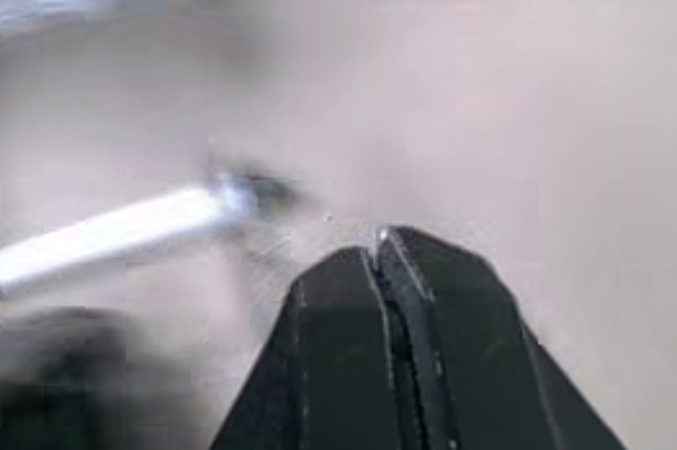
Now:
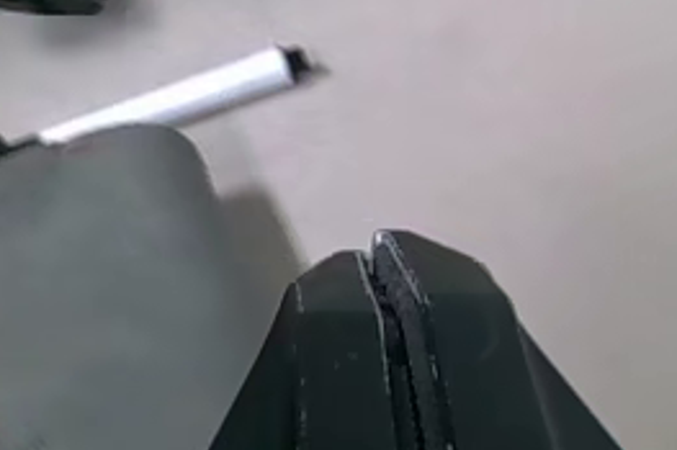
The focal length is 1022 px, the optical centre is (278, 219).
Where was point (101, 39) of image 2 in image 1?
[54, 134]
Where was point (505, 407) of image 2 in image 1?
on the gripper
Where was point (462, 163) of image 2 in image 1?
hidden
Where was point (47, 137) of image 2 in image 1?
out of view
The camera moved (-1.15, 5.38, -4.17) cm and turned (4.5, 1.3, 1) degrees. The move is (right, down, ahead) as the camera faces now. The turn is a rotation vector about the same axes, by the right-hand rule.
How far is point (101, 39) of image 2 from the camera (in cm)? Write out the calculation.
In image 1: (54, 134)
Lens distortion: small
With the camera's turn undone = (54, 134) rotated by (-4.5, -1.3, -1) degrees = (30, 218)
Shift in y = 218 - 39 = 179 px
Pixels from centre = 218 - 219 = -1 px
Depth = (focal length × move down - pixels from centre × move ahead) / shift = (1022 × 5.38 - (-1) × (-4.17)) / 179 = (5498.36 - 4.17) / 179 = 5494.19 / 179 = 30.7 cm
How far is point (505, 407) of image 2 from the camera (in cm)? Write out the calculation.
In image 1: it moves with the camera, so can't triangulate
Depth by eye ≈ 6.8 cm
